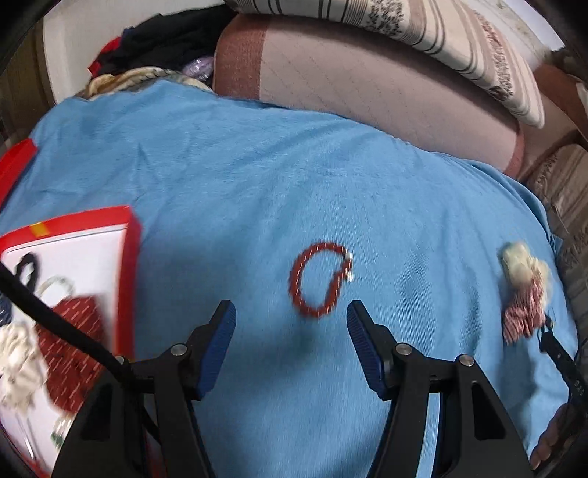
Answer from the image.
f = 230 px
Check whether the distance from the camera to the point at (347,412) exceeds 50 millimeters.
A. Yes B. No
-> A
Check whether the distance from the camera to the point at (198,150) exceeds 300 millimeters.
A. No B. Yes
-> A
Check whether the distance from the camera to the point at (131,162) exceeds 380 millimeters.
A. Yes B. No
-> B
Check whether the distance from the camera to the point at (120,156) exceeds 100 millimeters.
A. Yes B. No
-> A
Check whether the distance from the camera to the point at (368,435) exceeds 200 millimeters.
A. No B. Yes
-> A
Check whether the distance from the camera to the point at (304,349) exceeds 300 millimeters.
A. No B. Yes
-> A
